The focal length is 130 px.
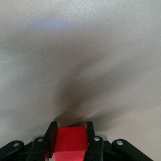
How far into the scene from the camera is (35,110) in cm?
14.8

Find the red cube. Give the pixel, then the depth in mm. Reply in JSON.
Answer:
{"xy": [70, 142], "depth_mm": 133}

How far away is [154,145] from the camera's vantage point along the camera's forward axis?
0.185 m

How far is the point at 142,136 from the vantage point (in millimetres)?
176

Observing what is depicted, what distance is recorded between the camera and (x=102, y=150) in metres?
0.097

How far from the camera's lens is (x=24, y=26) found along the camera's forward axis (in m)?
0.113

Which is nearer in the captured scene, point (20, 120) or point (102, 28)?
point (102, 28)

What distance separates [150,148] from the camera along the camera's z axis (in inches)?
7.35

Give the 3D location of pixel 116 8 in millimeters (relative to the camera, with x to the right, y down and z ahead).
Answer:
(32, -63, 113)

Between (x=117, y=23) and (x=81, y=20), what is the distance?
1.30 inches

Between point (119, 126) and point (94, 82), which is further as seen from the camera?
point (119, 126)

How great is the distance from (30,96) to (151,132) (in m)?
0.163

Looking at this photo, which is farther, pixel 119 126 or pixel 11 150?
pixel 119 126

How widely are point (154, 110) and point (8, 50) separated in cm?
17.7

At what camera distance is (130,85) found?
0.472 feet

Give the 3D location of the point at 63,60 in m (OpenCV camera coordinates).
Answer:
(-0.017, -0.020, 0.128)

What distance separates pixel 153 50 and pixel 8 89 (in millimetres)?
155

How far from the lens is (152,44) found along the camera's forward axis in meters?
0.127
